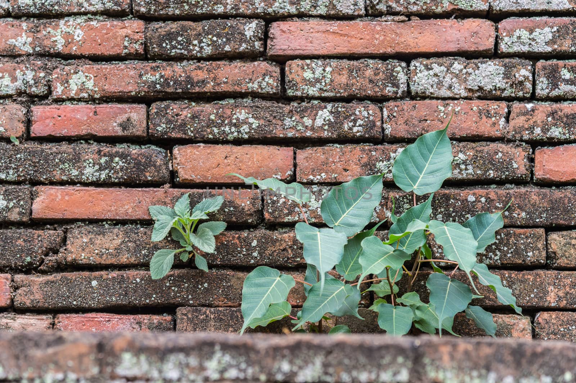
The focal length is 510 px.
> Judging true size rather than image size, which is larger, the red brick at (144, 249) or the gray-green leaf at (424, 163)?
Looks like the red brick.
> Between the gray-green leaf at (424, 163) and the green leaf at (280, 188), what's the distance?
They're about 160 mm apart.
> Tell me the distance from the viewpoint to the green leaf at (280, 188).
Approximately 554 mm.
